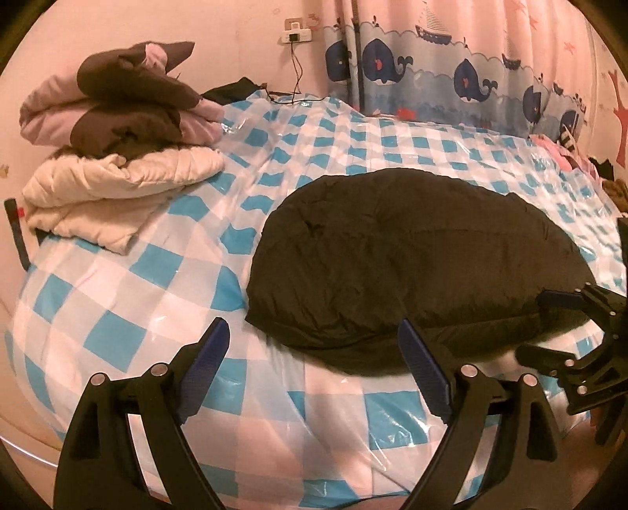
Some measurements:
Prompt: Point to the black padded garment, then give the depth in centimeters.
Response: [412, 267], 25.1 centimetres

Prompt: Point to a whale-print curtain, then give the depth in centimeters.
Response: [451, 79], 78.0 centimetres

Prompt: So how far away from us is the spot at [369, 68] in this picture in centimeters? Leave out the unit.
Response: 82.5

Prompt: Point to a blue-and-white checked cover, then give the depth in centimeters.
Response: [117, 294], 19.4 centimetres

